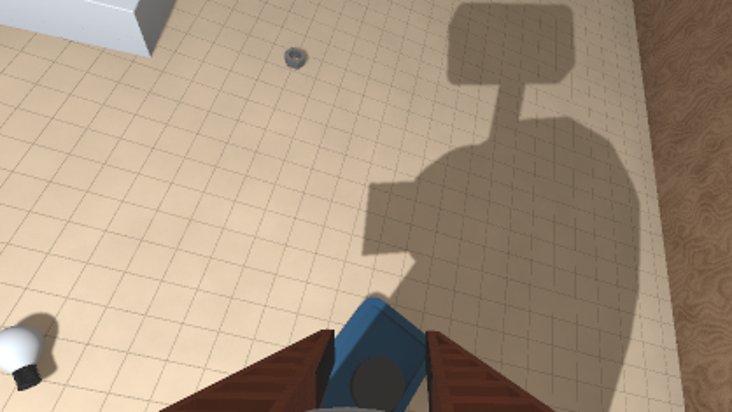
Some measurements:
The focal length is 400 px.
How far sideways, vertically and forward or back is the spot at (324, 58) from the tool tip? Reply in plain English.
81 mm to the left, 179 mm up and 305 mm forward, gripper frame.
Relative to the gripper's current aim, how far over and up or down is the nut? Answer in a sentence.
Go 113 mm to the left and 179 mm up.
Given the gripper's current pointing direction, how far ahead of the fingertips is the cap? Tell me briefly.
Looks like 131 mm.
tool tip to the bulb, in tool frame
Answer in a sentence.
It's 231 mm to the left, 47 mm down and 78 mm forward.
Please tell me if, in the camera image, the end effector must shift up or down to be aimed at the cap. Tell me briefly.
In the picture, down.
wrist view, how much up or down to line the jaws with the spot at (233, 62)? Answer in a sentence.
Offset is 167 mm up.
offset fingertips→the spot at (35, 362), gripper frame, all three axes
Reply in plain English.
Estimate: 228 mm to the left, 56 mm down and 85 mm forward.
